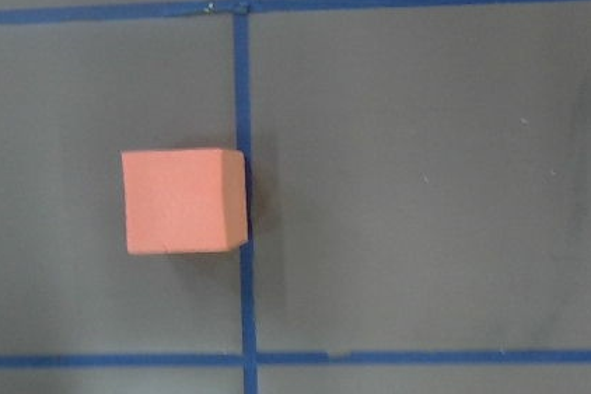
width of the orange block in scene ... 7.2 cm.
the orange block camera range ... 37.5 cm.
